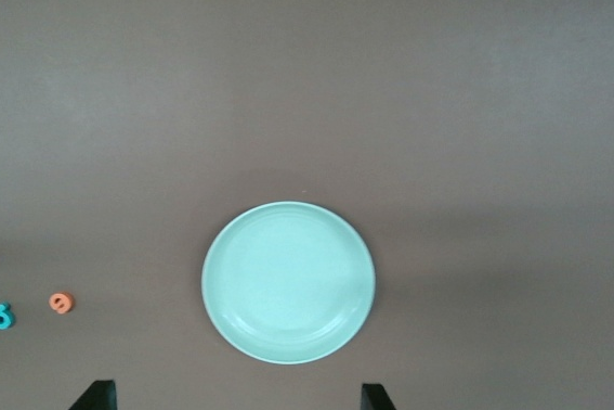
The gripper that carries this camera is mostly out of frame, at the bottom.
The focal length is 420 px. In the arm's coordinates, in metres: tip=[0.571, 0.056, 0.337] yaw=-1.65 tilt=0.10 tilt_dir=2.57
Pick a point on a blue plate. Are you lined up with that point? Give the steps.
Blue plate: at (290, 276)
Where the gripper would land: (271, 234)
Offset right in the picture ≈ 0.023 m
Offset up in the picture ≈ -0.051 m
Picture right, in the arm's axes = (cos(yaw), sin(yaw)) = (cos(-1.65), sin(-1.65)) = (-0.079, -0.997)
Picture up, in the arm's axes = (-sin(yaw), cos(yaw)) = (0.997, -0.079)
Move = offset right × picture right + offset up × picture up = 0.023 × (-0.079, -0.997) + (-0.051) × (0.997, -0.079) = (-0.053, -0.019) m
Target = tip + move = (0.571, 0.056) + (-0.053, -0.019) = (0.518, 0.037) m
Length of the move = √((-0.053)² + (-0.019)²) = 0.056 m
Lined up (within 0.02 m)? 0.056 ≥ 0.02, so no
